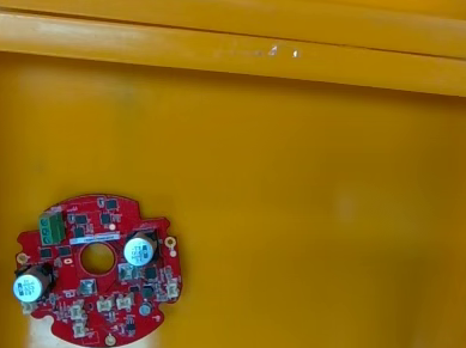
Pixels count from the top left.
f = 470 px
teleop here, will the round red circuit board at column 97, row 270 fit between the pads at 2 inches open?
No
